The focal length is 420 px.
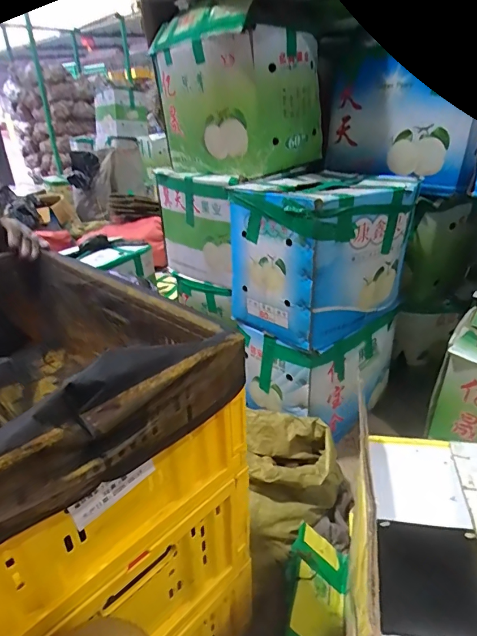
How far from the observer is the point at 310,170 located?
141.8 centimetres

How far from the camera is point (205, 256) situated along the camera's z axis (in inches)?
56.90

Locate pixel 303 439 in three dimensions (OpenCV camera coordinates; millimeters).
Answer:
(159, 300, 1037)

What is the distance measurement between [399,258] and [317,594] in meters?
0.801

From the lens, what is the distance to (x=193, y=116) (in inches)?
52.16

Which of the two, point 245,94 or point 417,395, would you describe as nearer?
point 245,94

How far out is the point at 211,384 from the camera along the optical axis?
1.603 ft

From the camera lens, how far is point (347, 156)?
1.367 m

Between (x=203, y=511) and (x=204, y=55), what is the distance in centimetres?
121.0

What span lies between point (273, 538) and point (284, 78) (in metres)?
1.174

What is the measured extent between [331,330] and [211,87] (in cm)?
80.1

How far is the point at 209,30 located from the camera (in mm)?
1195

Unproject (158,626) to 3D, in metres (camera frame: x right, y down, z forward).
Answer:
(-0.114, 0.439, 0.595)

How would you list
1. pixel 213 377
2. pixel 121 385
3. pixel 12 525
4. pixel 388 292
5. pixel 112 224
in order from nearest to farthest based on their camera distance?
pixel 12 525 → pixel 121 385 → pixel 213 377 → pixel 388 292 → pixel 112 224

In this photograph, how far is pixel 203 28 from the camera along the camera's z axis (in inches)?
47.33

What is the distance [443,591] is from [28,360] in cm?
76.9

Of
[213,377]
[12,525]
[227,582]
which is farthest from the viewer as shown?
[227,582]

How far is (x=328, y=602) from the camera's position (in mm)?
815

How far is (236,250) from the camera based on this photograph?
1135 millimetres

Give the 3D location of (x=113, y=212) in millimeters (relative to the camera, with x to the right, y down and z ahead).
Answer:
(-731, -616, 2468)

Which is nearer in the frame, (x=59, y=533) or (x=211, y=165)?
(x=59, y=533)

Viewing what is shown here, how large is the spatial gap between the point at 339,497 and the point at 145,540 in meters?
0.625

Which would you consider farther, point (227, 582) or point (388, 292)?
point (388, 292)
